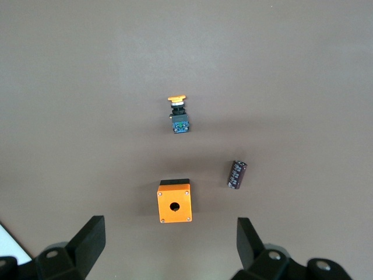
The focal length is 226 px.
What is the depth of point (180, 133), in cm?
52.0
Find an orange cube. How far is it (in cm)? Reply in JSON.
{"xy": [174, 201], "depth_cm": 49.5}
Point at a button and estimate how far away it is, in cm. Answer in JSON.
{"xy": [178, 114], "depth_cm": 48.9}
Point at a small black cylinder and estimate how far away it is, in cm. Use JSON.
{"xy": [236, 174], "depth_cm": 51.9}
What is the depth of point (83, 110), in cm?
50.6
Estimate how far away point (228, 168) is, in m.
0.54
